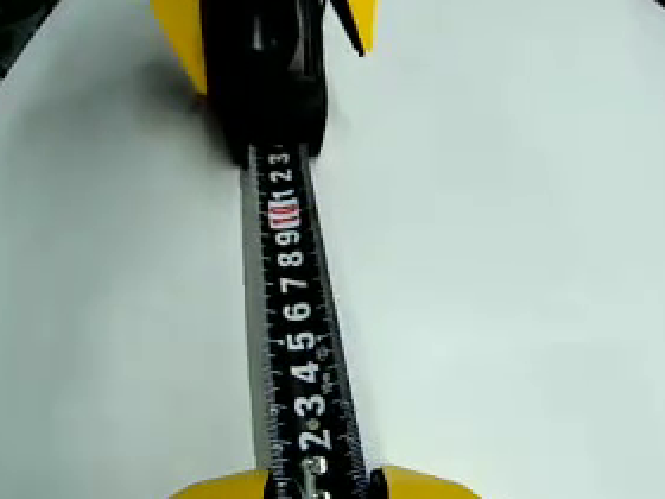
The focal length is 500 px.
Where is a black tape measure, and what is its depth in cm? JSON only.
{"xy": [317, 464], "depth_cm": 11.5}
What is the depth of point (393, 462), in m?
0.13
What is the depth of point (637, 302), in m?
0.16
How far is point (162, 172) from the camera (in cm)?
21.0
